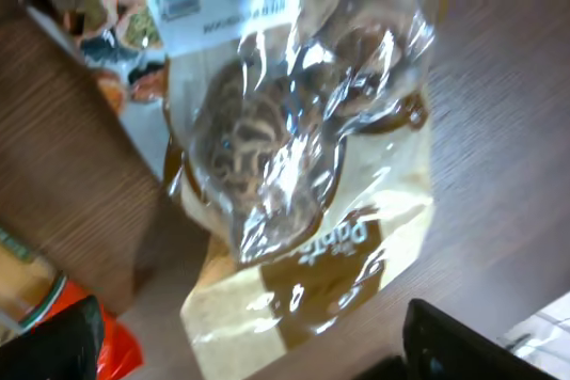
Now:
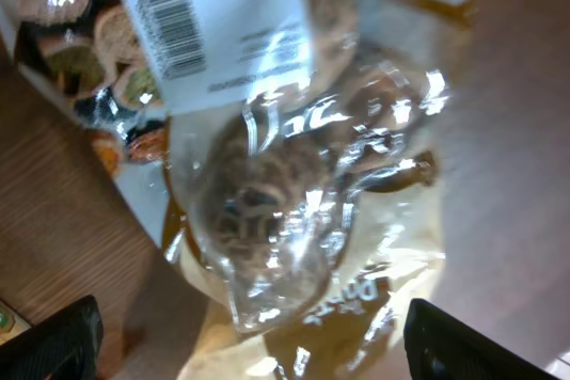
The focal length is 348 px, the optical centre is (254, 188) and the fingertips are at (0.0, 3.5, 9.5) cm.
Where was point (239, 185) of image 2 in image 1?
[234, 123]
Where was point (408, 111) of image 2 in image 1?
[392, 52]
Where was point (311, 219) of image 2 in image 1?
[301, 155]
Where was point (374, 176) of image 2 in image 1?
[361, 119]
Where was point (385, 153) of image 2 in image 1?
[371, 95]
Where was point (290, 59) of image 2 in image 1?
out of view
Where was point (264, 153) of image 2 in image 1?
[256, 92]
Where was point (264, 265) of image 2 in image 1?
[258, 198]
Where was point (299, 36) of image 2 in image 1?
out of view
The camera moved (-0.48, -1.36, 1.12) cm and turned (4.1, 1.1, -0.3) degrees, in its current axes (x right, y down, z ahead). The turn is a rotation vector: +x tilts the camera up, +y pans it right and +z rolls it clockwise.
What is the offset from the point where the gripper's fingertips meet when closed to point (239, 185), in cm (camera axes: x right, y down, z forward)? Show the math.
Match in image 1: (234, 123)
Lens distortion: small
With the camera's turn undone = (234, 123) rotated by (-4.1, -1.1, 0.3) degrees = (228, 148)
Disparity in y = 148 − 185 = -37 px
Pixels from centre = 148 − 188 = -40 px
Depth = (focal length × move down − pixels from centre × move ahead) ÷ disparity = (348 × (-1.36) − (-40) × 1.12) ÷ (-37) = (-473.28 − (-44.8)) ÷ (-37) = -428.48 ÷ (-37) = 11.6 cm
Right of the camera = (x − centre x) × depth ÷ focal length = (239 − 254) × 11.6 ÷ 348 = -0.5 cm
Down from the camera = (y − centre y) × depth ÷ focal length = (185 − 188) × 11.6 ÷ 348 = -0.1 cm
From the fingertips = (right, down, depth) − fingertips = (-0.5, -0.1, 11.6) − (0.0, 3.5, 9.5) = (-0.5, -3.6, 2.1) cm
Would the fingertips close on that exact spot? no
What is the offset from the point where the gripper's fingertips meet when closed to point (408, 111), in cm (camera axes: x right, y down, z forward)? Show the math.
Match in image 1: (392, 52)
Lens distortion: small
With the camera's turn undone = (392, 52) rotated by (-4.1, -1.1, 0.3) degrees = (382, 82)
Disparity in y = 82 − 111 = -29 px
Pixels from centre = 82 − 188 = -106 px
Depth = (focal length × move down − pixels from centre × move ahead) ÷ disparity = (348 × (-1.36) − (-106) × 1.12) ÷ (-29) = (-473.28 − (-118.72)) ÷ (-29) = -354.56 ÷ (-29) = 12.2 cm
Right of the camera = (x − centre x) × depth ÷ focal length = (408 − 254) × 12.2 ÷ 348 = 5.4 cm
Down from the camera = (y − centre y) × depth ÷ focal length = (111 − 188) × 12.2 ÷ 348 = -2.7 cm
From the fingertips = (right, down, depth) − fingertips = (5.4, -2.7, 12.2) − (0.0, 3.5, 9.5) = (5.4, -6.2, 2.7) cm
Would the fingertips close on that exact spot? no
